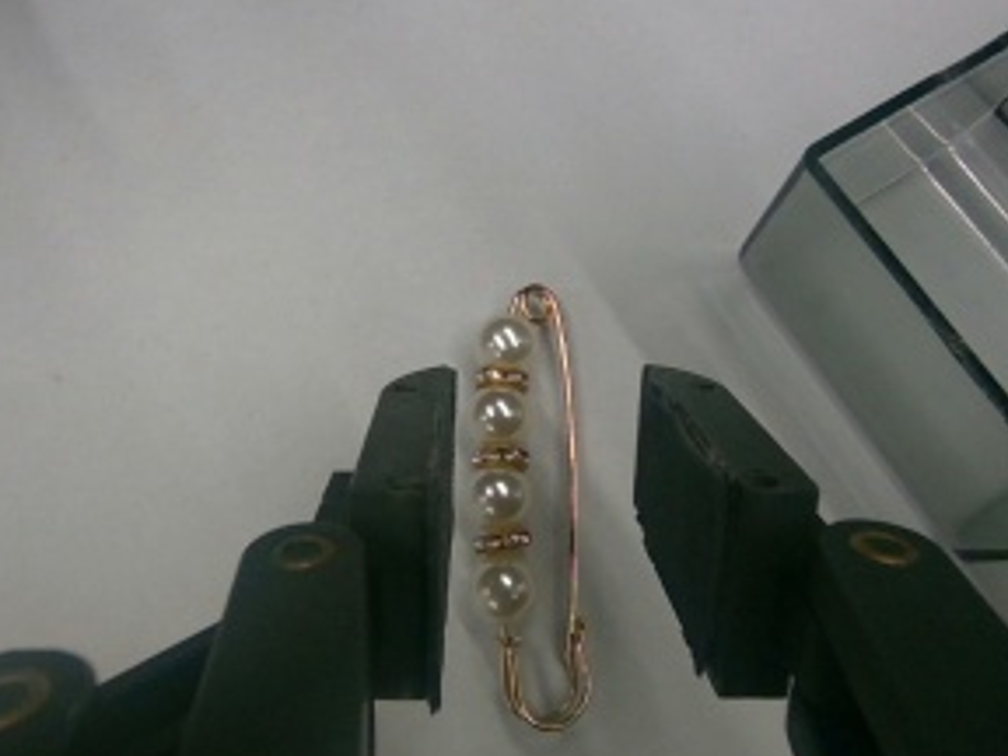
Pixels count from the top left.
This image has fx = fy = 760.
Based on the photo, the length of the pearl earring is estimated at 0.076 m.
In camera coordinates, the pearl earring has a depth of 0.140 m.
